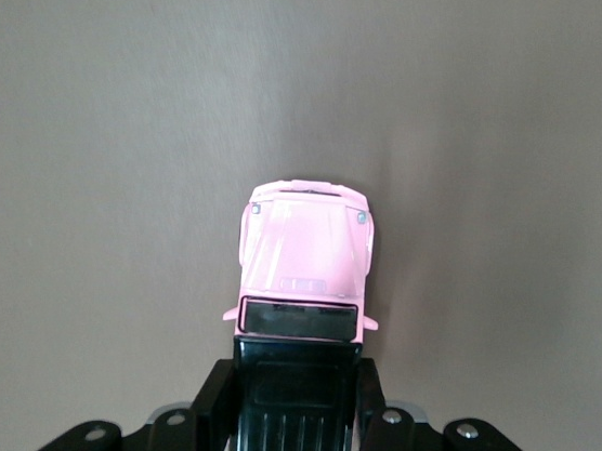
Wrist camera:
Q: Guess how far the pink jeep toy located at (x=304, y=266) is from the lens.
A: The camera is 0.145 metres from the pink jeep toy located at (x=304, y=266).
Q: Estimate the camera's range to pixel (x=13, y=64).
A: Around 0.182 metres.
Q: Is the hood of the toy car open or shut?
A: Shut
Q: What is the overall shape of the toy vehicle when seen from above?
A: Roughly rectangular with rounded corners
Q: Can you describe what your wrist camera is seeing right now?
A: A toy car with a pink front and a dark roof is at the gripper, seen from above. The black gripper arms are on either side of it, with metal screws visible on them. The background is a plain grey surface with soft shadows and reflections.
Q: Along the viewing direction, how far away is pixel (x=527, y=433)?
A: Roughly 0.189 metres.
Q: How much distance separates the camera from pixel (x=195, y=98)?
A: The depth is 0.179 metres.
